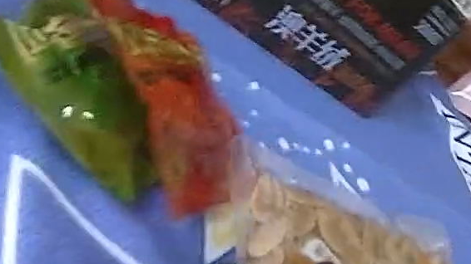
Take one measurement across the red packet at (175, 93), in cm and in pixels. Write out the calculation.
Physical size ≈ 6.5 cm
Opposite edges: (143, 10), (218, 204)
Size in the image = sqrt((218 - 143)^2 + (204 - 10)^2) = 208 px
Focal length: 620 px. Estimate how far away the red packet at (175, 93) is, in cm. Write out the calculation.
Depth = focal length * physical size / size in the image = 620 * 6.5 / 208 = 19.4 cm
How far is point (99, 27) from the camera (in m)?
0.171
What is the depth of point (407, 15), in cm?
31.8
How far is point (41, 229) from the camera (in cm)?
13.4
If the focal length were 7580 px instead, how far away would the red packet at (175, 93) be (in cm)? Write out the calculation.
Depth = focal length * physical size / size in the image = 7580 * 6.5 / 208 = 236.9 cm
